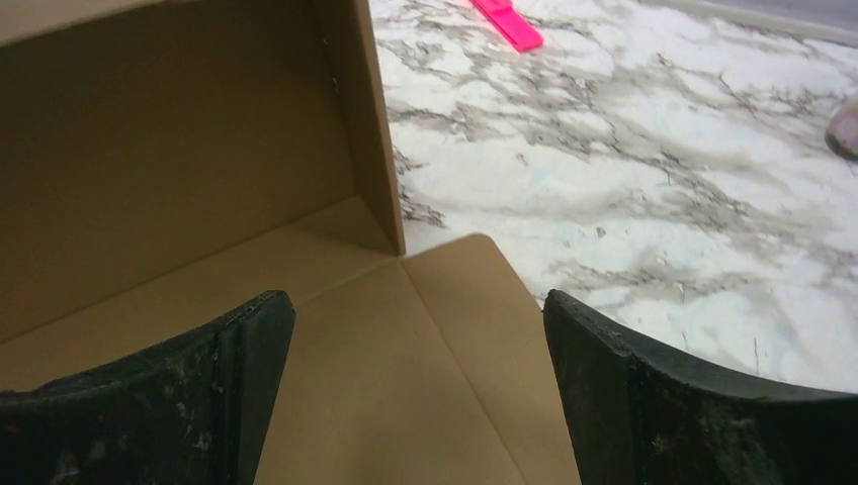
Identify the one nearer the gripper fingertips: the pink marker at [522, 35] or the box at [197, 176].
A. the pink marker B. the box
B. the box
